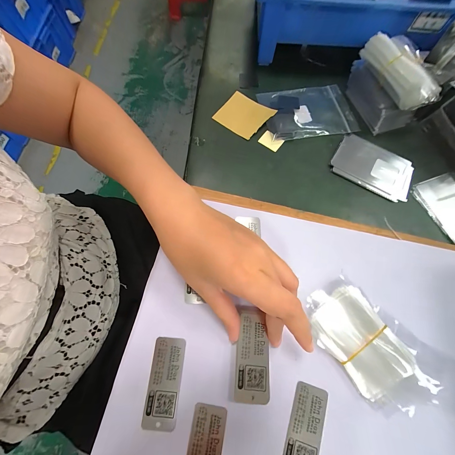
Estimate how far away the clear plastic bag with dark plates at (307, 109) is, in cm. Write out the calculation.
Endpoints: (266, 126), (355, 117)
True size ≈ 12.8 cm
Size in the image = sqrt((355 - 266)^2 + (126 - 117)^2) = 89 px
Focal length ≈ 220 px
Depth = focal length * true size / size in the image = 220 * 12.8 / 89 = 31.6 cm
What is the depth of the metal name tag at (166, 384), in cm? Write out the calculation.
Endpoints: (170, 337), (157, 430)
True size ≈ 8.3 cm
Size in the image = sqrt((170 - 157)^2 + (430 - 337)^2) = 94 px
Depth = focal length * true size / size in the image = 220 * 8.3 / 94 = 19.4 cm
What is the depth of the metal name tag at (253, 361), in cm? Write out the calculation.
Endpoints: (251, 307), (251, 404)
True size ≈ 8.7 cm
Size in the image = 404 - 307 = 97 px
Depth = focal length * true size / size in the image = 220 * 8.7 / 97 = 19.7 cm
